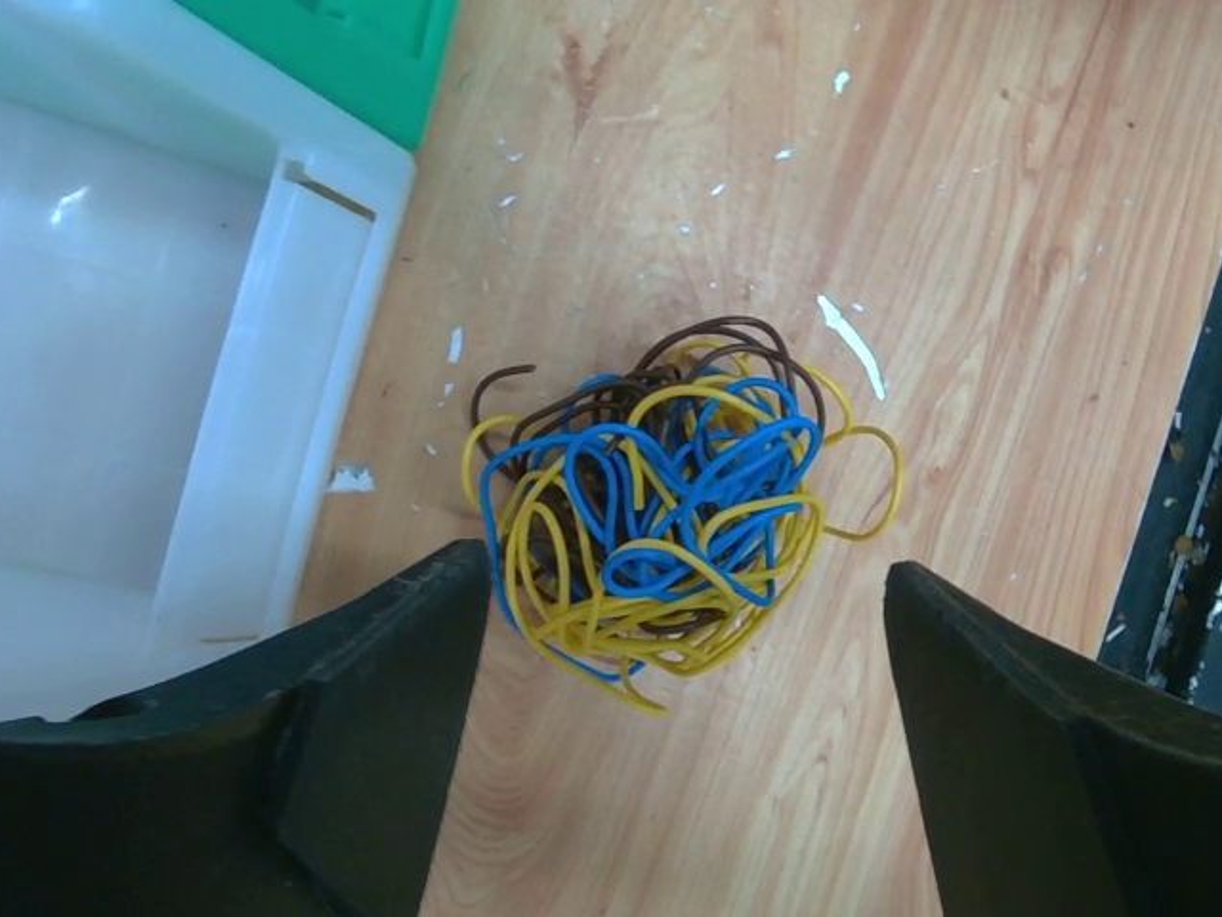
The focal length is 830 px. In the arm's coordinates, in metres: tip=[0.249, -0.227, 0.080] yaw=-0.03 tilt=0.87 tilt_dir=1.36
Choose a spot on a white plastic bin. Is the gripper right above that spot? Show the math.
White plastic bin: pixel (304, 383)
Where the gripper would land: (663, 553)
Error right in the picture ≈ -0.072 m
Error up in the picture ≈ 0.033 m
Picture right, in the arm's axes = (cos(yaw), sin(yaw)) = (cos(-0.03), sin(-0.03)) = (1.000, -0.030)
Picture up, in the arm's axes = (-sin(yaw), cos(yaw)) = (0.030, 1.000)
Move = error right * picture right + error up * picture up = -0.072 * (1.000, -0.030) + 0.033 * (0.030, 1.000) = (-0.071, 0.035) m
Goal = tip + move = (0.249, -0.227) + (-0.071, 0.035) = (0.178, -0.192) m
Length of the move = sqrt((-0.071)^2 + 0.035^2) = 0.079 m
Lined up (within 0.02 m)? 0.079 >= 0.02, so no
